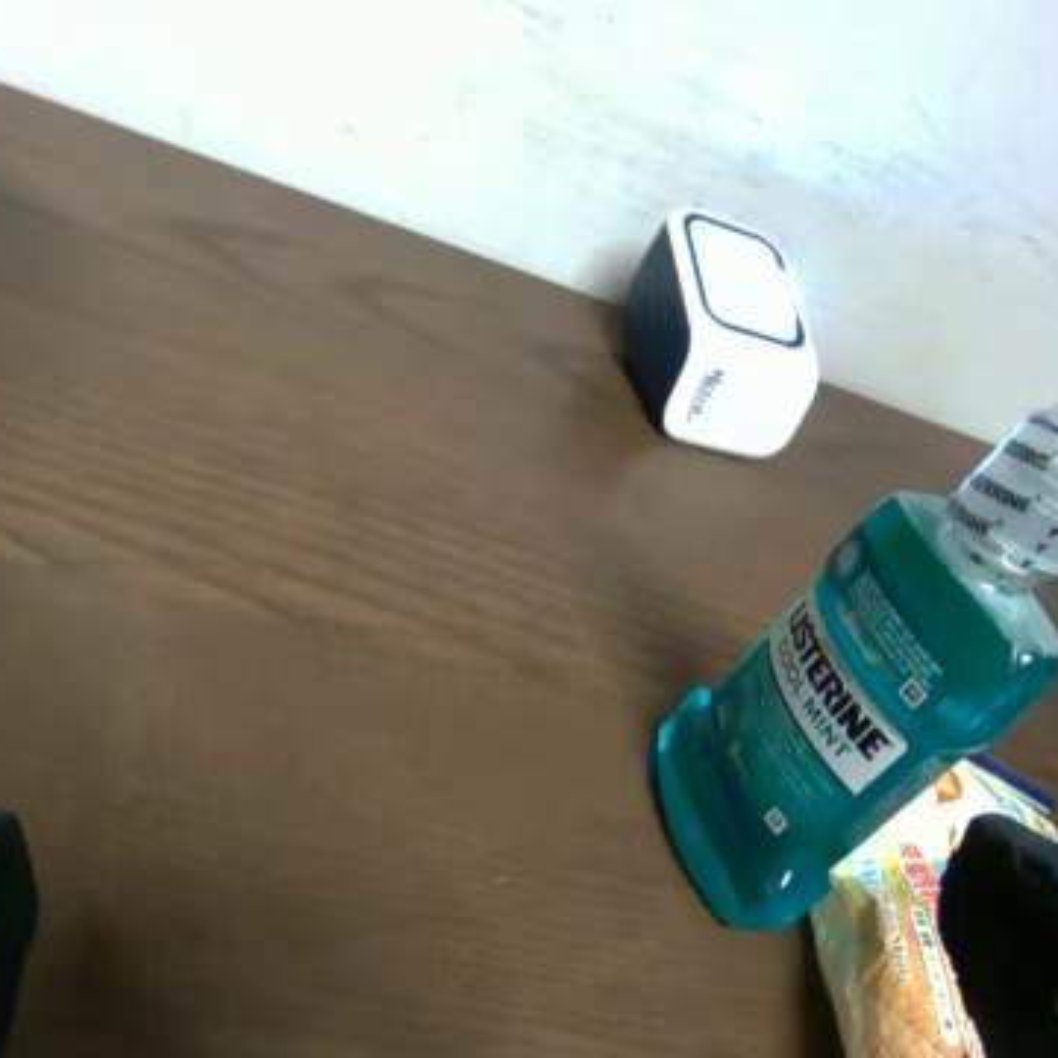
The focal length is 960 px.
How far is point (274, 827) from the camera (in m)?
0.264
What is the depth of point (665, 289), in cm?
53.6
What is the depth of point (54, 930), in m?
0.222
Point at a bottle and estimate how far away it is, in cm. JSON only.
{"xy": [909, 656], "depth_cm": 24.2}
